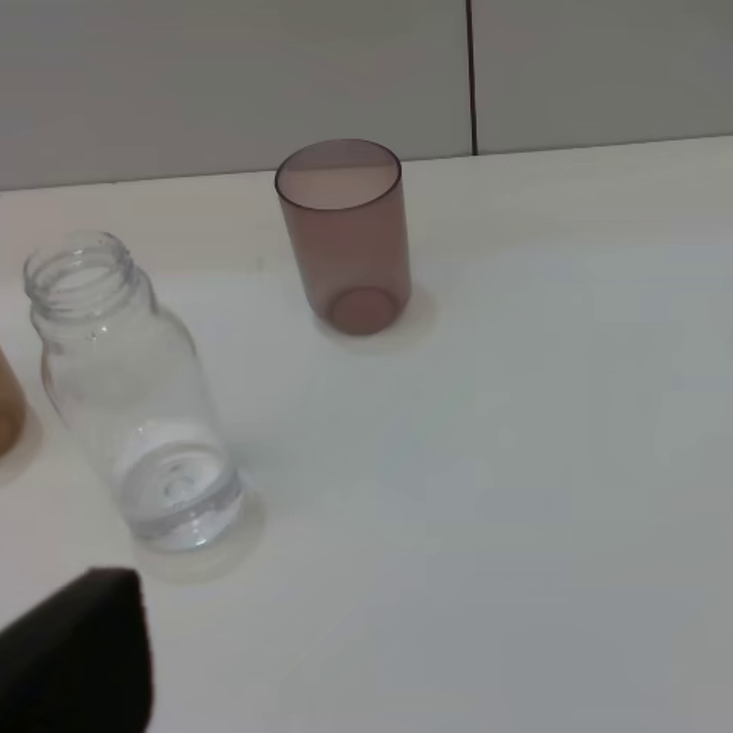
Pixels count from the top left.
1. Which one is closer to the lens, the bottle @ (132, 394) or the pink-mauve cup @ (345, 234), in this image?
The nearer to the camera, of the bottle @ (132, 394) and the pink-mauve cup @ (345, 234), is the bottle.
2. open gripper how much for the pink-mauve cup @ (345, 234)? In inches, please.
The pink-mauve cup @ (345, 234) has a width of 2.5 in.
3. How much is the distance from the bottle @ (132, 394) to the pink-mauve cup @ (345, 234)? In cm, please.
The real-world distance between the bottle @ (132, 394) and the pink-mauve cup @ (345, 234) is approximately 15.8 cm.
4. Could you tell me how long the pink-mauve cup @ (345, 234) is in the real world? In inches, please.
The longest side of the pink-mauve cup @ (345, 234) is approximately 4.4 in.
